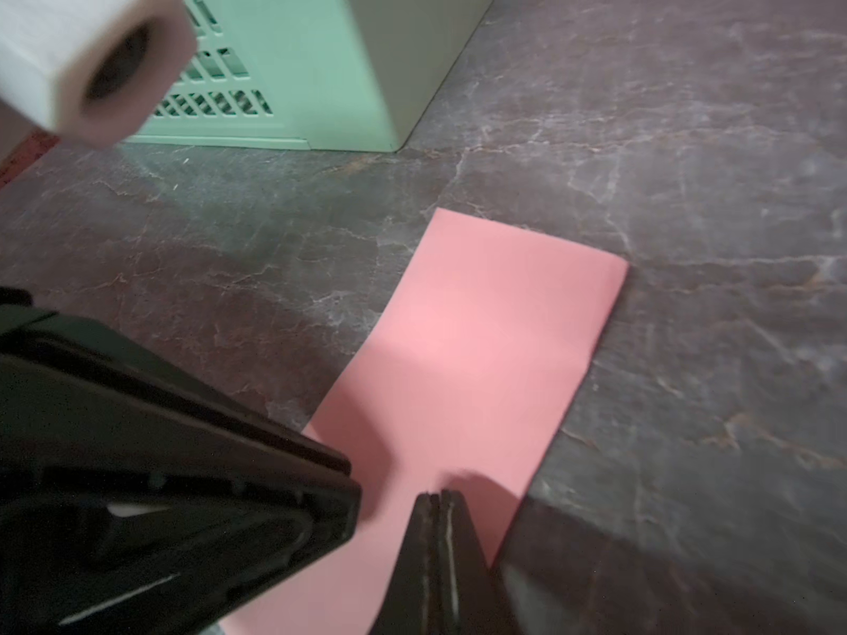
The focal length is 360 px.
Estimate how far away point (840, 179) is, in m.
0.119
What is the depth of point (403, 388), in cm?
12.2
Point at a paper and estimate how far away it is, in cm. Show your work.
Position in the image: (441, 411)
Opposite edges: (326, 398), (523, 495)
Apparent span = sqrt((523 - 326)**2 + (495 - 398)**2) = 220 px
Physical span ~ 7.3 cm
Depth = focal length * physical span / apparent span = 360 * 7.3 / 220 = 11.9 cm
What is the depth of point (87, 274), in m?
0.218
